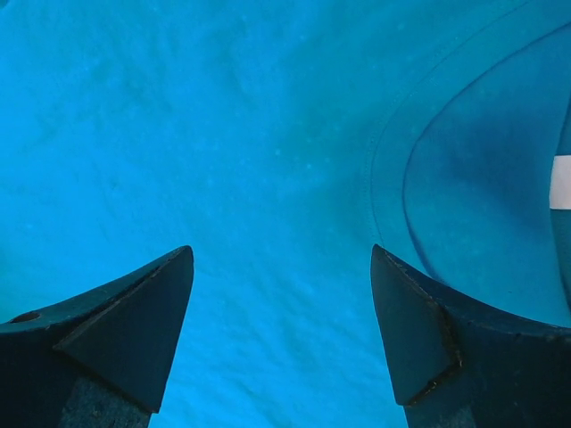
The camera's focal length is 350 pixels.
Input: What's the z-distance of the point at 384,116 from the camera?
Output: About 7.1 in.
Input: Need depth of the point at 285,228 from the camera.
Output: Approximately 8.5 in.
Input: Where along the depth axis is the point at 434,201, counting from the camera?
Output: About 7.3 in from the camera.
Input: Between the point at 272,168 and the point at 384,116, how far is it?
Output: I get 2.7 in.
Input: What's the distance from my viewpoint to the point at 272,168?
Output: 8.1 in, roughly.
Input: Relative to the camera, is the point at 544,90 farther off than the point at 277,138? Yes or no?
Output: no
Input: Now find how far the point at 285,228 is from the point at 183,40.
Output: It comes to 4.9 in.
